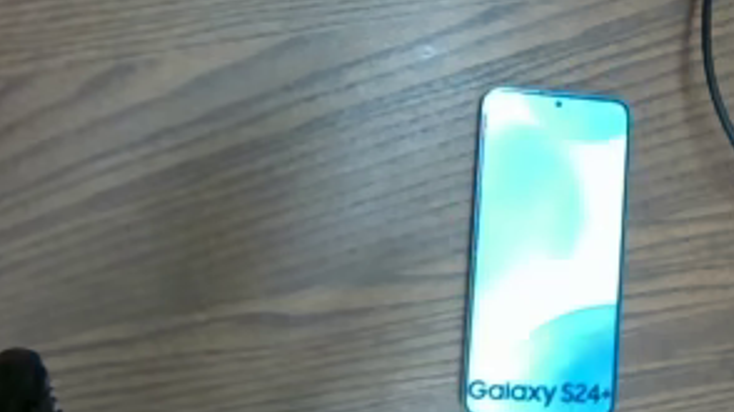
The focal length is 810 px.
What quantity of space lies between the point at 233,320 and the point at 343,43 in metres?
0.140

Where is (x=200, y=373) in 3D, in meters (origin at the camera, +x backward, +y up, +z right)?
(-0.395, -0.076, -0.075)

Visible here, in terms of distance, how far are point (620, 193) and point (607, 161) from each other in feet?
0.056

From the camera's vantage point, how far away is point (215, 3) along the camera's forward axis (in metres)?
0.387

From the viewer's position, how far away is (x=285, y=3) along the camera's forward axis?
38.9 centimetres

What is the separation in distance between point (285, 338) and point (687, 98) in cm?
23.3

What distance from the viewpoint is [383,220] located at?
396 millimetres

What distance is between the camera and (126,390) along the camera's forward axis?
1.289 feet

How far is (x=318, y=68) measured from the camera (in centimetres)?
39.1

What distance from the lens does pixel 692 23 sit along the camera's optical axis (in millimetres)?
400

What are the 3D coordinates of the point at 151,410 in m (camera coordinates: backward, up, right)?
(-0.394, -0.092, -0.097)

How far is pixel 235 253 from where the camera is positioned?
39.3 cm

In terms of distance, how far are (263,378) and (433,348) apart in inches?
3.17

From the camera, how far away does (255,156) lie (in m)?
0.391

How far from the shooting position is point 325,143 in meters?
0.393

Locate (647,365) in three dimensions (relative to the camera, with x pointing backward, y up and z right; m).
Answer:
(-0.406, -0.080, 0.142)

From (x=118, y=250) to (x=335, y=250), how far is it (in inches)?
3.89

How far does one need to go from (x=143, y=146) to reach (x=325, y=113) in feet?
0.279
